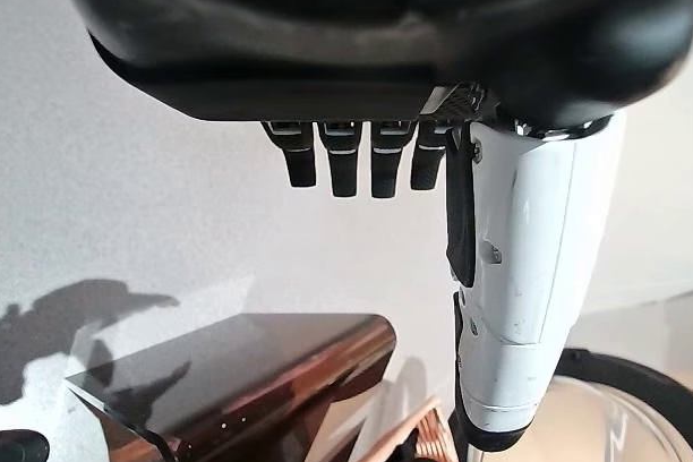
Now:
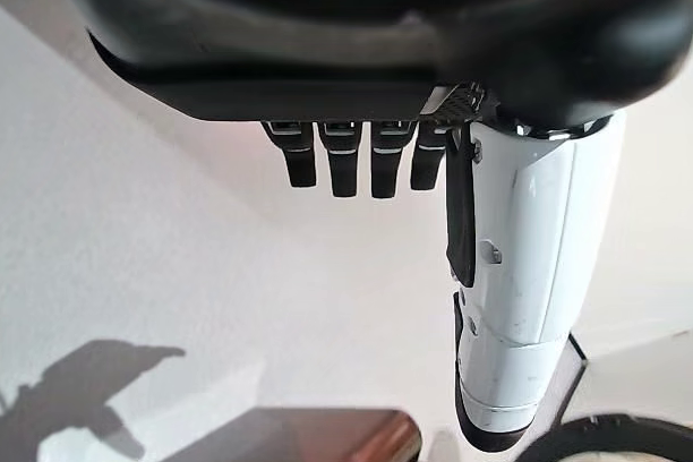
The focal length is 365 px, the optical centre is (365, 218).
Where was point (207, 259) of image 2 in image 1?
[202, 172]
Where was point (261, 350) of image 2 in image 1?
[250, 265]
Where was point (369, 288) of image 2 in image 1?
[361, 223]
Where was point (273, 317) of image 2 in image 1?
[264, 236]
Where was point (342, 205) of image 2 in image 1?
hidden
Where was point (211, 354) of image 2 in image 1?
[201, 262]
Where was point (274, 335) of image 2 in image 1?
[264, 253]
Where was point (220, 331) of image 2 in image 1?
[211, 241]
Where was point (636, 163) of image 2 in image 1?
[642, 131]
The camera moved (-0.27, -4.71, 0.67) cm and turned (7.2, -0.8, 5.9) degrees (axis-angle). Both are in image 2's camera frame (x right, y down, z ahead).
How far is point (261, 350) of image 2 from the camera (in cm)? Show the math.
In image 1: (250, 265)
Lens distortion: small
With the camera's turn undone = (250, 265) rotated by (-7.2, 0.8, -5.9) degrees = (261, 324)
Disparity in y = 324 - 350 = -26 px
Pixels from centre = 324 - 218 = 106 px
Depth = (focal length × move down - pixels from centre × move ahead) / disparity = (365 × (-4.71) - 106 × 0.67) / (-26) = (-1719.15 - 71.02) / (-26) = -1790.17 / (-26) = 68.9 cm
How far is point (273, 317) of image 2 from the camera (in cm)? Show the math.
In image 1: (264, 236)
Lens distortion: small
With the camera's turn undone = (264, 236) rotated by (-7.2, 0.8, -5.9) degrees = (273, 293)
Disparity in y = 293 - 317 = -24 px
Pixels from centre = 293 - 218 = 75 px
Depth = (focal length × move down - pixels from centre × move ahead) / disparity = (365 × (-4.71) - 75 × 0.67) / (-24) = (-1719.15 - 50.25) / (-24) = -1769.4 / (-24) = 73.7 cm
